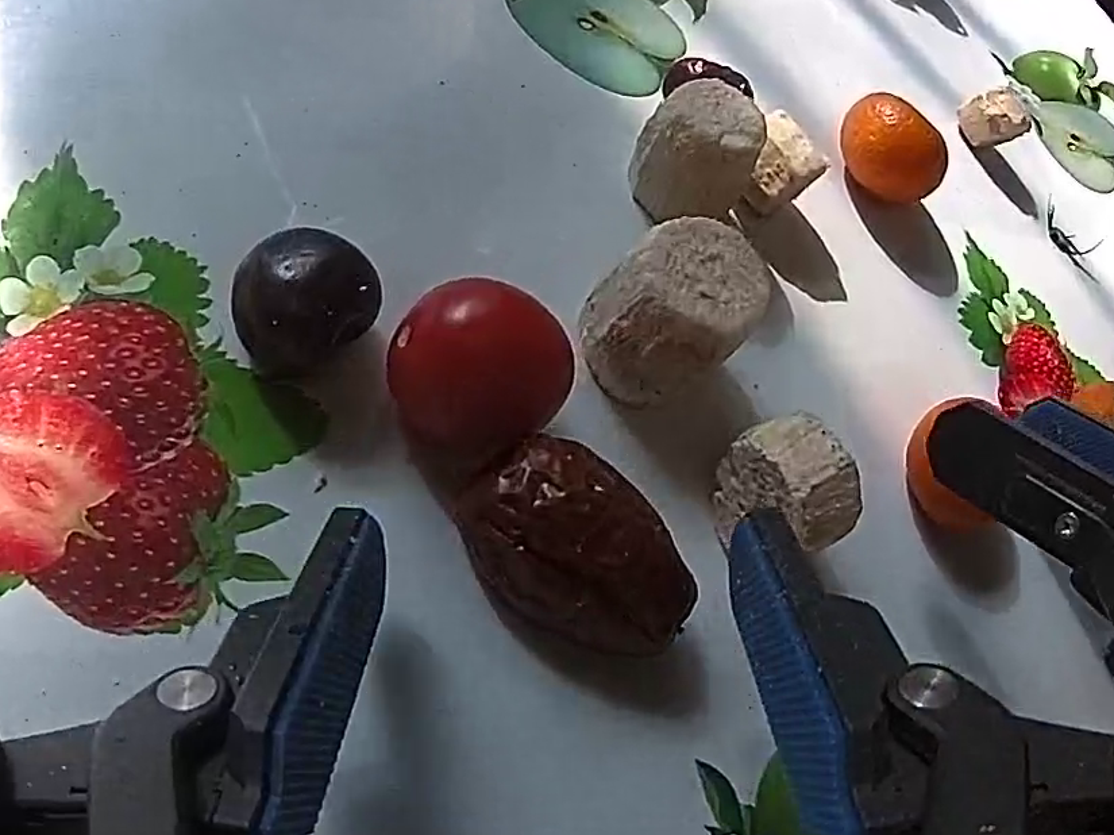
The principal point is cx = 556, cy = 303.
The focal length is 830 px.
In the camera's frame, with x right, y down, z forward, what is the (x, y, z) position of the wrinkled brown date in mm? (1, 36, 126)
